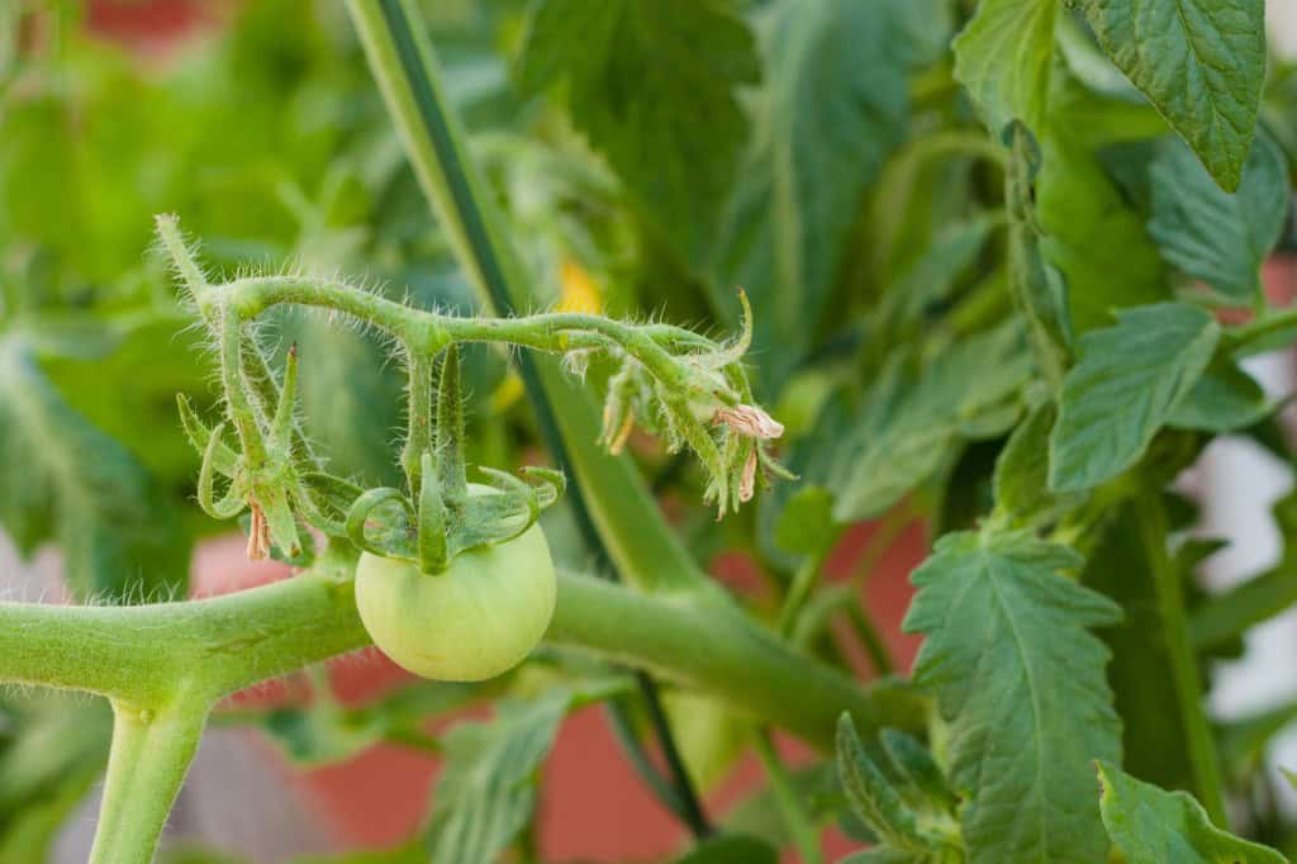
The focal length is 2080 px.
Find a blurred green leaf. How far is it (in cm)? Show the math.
Position in the image: (1018, 693)
Endpoints: (987, 535), (1049, 859)
Size in pixels = sqrt((1049 - 987)^2 + (859 - 535)^2) = 330 px
True size ≈ 4.9 cm
Distance from the camera = focal length * true size / size in pixels = 2080 * 4.9 / 330 = 30.9 cm
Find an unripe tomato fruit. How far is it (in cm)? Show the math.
Position in the image: (460, 606)
Endpoints: (366, 625), (555, 590)
Size in pixels = sqrt((555 - 366)^2 + (625 - 590)^2) = 192 px
True size ≈ 2.5 cm
Distance from the camera = focal length * true size / size in pixels = 2080 * 2.5 / 192 = 27.1 cm
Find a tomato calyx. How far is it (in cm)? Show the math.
Position in the image: (447, 495)
Endpoints: (360, 547), (551, 470)
Size in pixels = sqrt((551 - 360)^2 + (547 - 470)^2) = 206 px
True size ≈ 2.7 cm
Distance from the camera = focal length * true size / size in pixels = 2080 * 2.7 / 206 = 27.3 cm
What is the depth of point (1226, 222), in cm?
34.3
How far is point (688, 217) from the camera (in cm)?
41.7
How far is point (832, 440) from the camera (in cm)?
40.6
